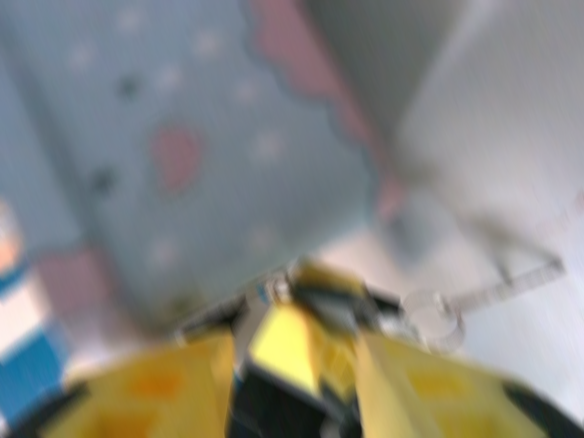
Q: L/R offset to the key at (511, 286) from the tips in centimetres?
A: right 8.9 cm
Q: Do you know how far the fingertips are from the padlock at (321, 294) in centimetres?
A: 4.8 cm
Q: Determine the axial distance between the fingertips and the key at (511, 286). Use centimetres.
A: 5.0 cm
